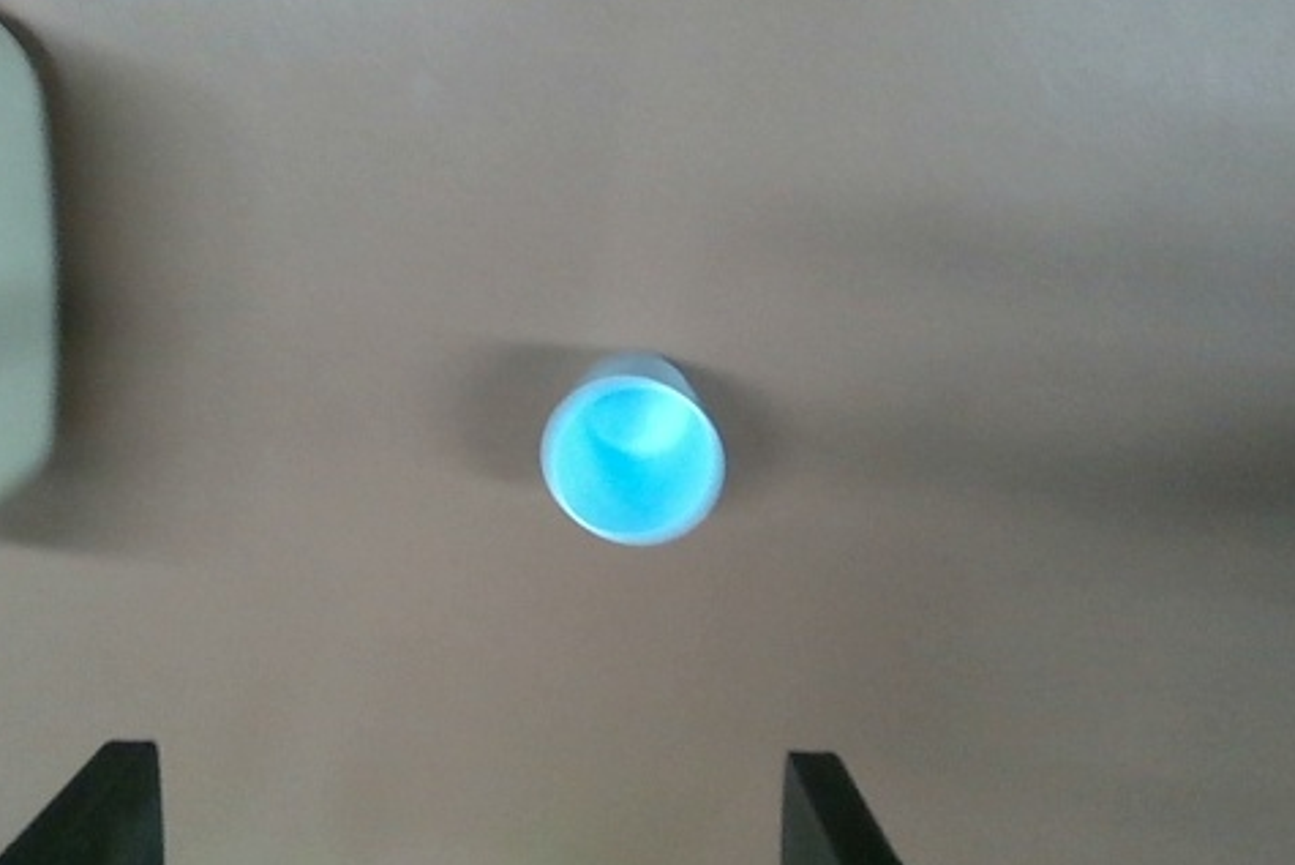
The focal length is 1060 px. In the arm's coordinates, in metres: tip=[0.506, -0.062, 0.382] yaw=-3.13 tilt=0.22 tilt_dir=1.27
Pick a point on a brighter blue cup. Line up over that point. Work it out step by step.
Brighter blue cup: pixel (631, 443)
Spot straight below the gripper: (571, 308)
Gap right in the picture ~ 0.030 m
Gap up in the picture ~ -0.067 m
Picture right, in the arm's axes = (cos(yaw), sin(yaw)) = (cos(-3.13), sin(-3.13)) = (-1.000, -0.012)
Picture up, in the arm's axes = (-sin(yaw), cos(yaw)) = (0.012, -1.000)
Move = gap right * picture right + gap up * picture up = 0.030 * (-1.000, -0.012) + (-0.067) * (0.012, -1.000) = (-0.031, 0.067) m
Target = tip + move = (0.506, -0.062) + (-0.031, 0.067) = (0.475, 0.005) m
Length of the move = sqrt((-0.031)**2 + 0.067**2) = 0.074 m
Lined up to begin with (within 0.02 m)? 0.074 >= 0.02, so no
